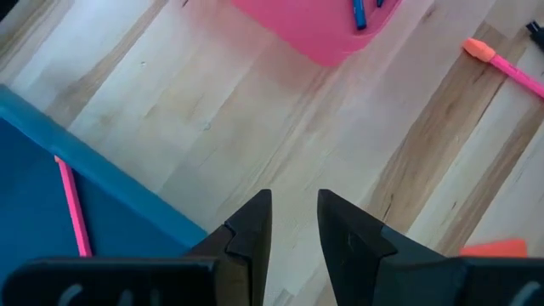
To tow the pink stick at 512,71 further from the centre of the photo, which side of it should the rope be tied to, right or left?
Right
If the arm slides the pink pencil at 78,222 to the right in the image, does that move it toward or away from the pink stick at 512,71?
Toward
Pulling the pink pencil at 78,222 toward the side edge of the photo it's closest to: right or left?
Left
